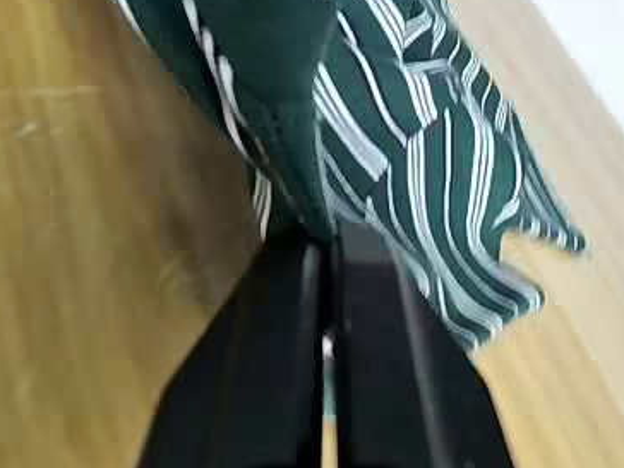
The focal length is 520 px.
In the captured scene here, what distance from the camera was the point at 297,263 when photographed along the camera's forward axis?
0.255 feet

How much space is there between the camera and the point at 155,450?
6.1 cm

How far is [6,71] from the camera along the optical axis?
0.494ft

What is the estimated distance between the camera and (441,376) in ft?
0.214

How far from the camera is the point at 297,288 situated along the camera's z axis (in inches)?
2.87

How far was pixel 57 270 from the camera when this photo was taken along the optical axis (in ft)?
0.450

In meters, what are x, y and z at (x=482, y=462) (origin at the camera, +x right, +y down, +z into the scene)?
(0.018, 0.024, 0.059)

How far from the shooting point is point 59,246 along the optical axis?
0.140 m

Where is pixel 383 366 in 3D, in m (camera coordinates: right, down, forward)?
(0.008, 0.016, 0.065)

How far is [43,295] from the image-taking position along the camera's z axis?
0.133 meters

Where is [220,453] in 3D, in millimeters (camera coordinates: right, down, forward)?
(-10, 23, 57)

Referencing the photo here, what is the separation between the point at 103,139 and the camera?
0.524 ft
